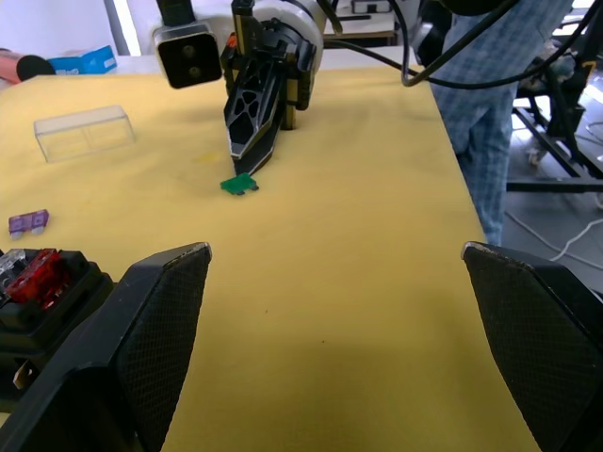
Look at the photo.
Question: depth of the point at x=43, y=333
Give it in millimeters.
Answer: 109 millimeters

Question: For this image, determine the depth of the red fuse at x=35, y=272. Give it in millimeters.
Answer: 111 millimeters

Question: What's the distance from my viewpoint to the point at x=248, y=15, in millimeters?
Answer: 225 millimeters

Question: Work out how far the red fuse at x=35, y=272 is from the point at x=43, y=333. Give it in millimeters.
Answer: 18 millimeters

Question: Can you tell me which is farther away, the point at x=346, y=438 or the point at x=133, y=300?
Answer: the point at x=346, y=438

